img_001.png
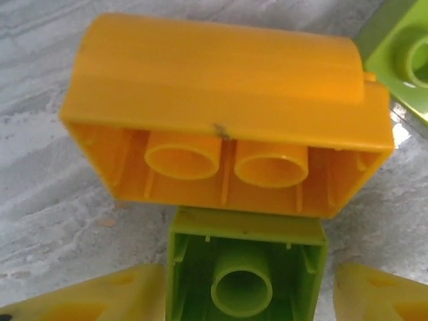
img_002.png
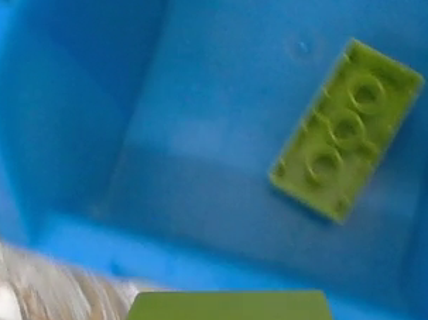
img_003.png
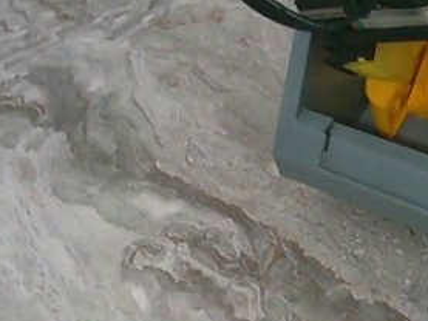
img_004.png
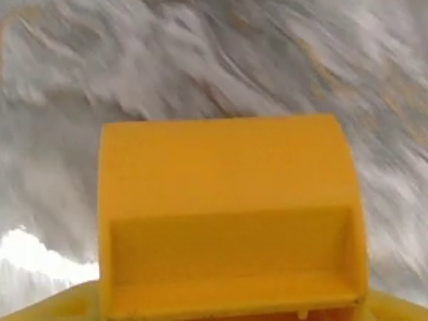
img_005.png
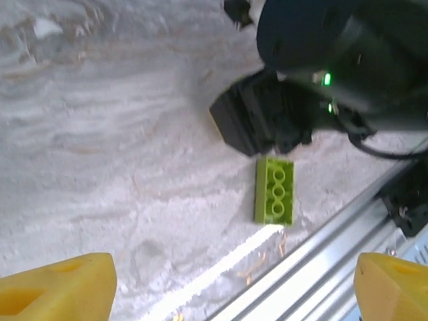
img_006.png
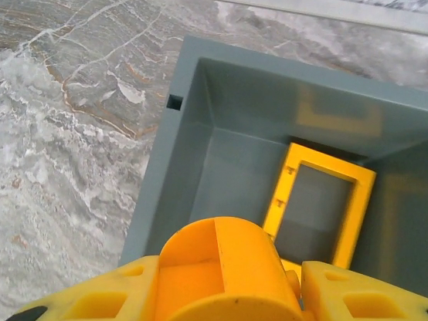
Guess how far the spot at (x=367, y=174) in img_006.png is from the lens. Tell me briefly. Around 8.2 inches.
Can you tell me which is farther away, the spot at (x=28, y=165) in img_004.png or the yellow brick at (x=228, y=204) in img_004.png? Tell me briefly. Looks like the spot at (x=28, y=165) in img_004.png.
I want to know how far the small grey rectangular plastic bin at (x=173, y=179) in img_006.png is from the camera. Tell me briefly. The depth is 6.1 inches.
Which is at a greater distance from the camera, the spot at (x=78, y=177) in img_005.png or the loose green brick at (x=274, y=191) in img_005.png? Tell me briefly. The farther one is the loose green brick at (x=274, y=191) in img_005.png.
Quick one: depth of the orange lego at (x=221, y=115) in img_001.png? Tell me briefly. Around 2.0 inches.
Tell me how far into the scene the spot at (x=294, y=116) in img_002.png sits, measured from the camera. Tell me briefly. Roughly 9.1 inches.
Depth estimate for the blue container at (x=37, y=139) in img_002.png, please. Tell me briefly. Looks like 6.5 inches.
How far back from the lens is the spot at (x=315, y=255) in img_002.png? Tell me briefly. The depth is 8.7 inches.
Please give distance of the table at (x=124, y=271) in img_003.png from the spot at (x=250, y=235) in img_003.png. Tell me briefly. 3.2 inches or so.
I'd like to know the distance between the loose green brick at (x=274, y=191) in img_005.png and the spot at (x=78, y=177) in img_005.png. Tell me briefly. About 7.0 inches apart.
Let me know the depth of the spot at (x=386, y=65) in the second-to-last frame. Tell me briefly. The depth is 4.9 inches.
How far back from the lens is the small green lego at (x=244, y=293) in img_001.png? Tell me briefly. The depth is 3.1 inches.
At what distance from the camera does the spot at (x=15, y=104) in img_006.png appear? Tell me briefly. I'd say 10.7 inches.
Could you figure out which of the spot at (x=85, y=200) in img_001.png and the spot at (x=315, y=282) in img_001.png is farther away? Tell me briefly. The spot at (x=85, y=200) in img_001.png is more distant.
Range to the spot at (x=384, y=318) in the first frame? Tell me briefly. 2.4 inches from the camera.
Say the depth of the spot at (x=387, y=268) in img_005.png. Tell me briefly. That's 3.0 inches.
